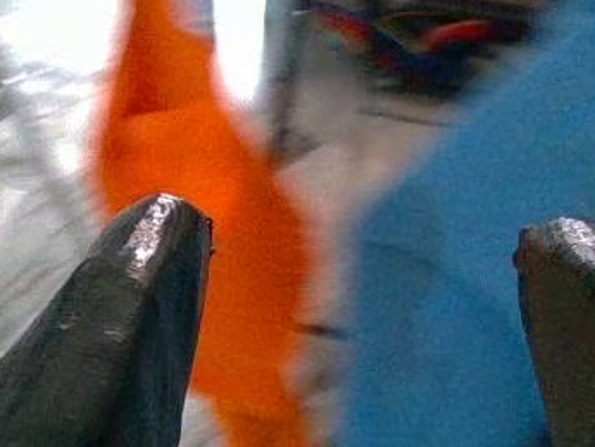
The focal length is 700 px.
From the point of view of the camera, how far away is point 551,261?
0.090 meters

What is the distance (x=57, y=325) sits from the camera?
0.221 ft

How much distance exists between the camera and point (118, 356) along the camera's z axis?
0.064 meters

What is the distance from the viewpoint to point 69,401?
5.9 cm

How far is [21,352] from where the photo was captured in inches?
2.61
